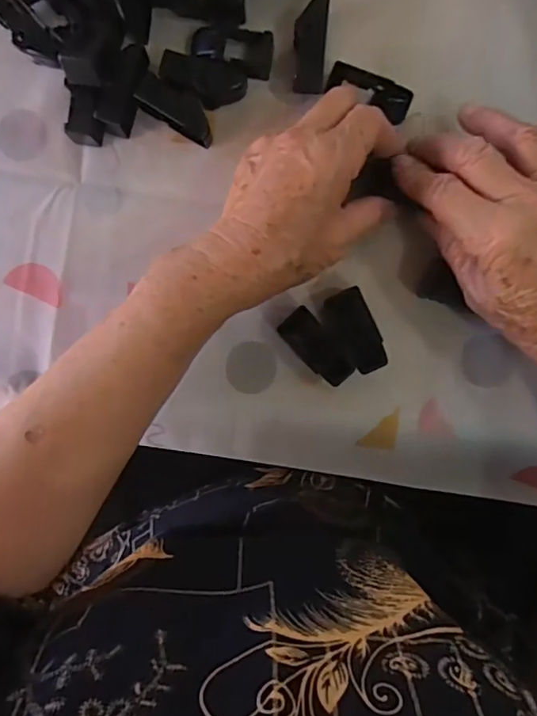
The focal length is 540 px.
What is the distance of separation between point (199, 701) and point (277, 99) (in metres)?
0.321

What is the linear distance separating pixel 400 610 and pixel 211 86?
30.8cm

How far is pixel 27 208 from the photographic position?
337 mm

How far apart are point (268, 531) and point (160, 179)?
0.229 meters

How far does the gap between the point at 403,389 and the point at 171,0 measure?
27.3 cm

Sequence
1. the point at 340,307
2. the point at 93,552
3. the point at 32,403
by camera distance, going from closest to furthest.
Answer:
the point at 32,403
the point at 340,307
the point at 93,552

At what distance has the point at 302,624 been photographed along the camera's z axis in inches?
10.11

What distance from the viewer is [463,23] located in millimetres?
330

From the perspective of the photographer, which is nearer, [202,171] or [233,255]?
[233,255]

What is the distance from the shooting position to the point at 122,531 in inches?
16.28

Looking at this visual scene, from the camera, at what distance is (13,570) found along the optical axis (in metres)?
0.261

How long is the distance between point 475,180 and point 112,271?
8.60 inches

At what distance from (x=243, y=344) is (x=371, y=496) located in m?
0.171

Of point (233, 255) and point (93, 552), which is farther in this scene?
point (93, 552)

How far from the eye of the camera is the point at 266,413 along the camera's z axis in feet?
1.133

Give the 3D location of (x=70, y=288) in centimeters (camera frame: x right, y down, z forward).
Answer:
(-12.5, -4.4, 33.9)

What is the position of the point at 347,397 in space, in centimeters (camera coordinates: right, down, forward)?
(5.0, 2.5, 34.2)

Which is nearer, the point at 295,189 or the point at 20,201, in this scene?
the point at 295,189

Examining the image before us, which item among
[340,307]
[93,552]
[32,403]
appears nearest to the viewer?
[32,403]

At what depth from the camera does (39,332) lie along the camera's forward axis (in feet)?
1.116

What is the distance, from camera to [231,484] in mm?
401

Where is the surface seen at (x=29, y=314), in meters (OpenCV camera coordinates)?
(-0.151, -0.028, 0.340)

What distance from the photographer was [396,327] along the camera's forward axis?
33.5cm
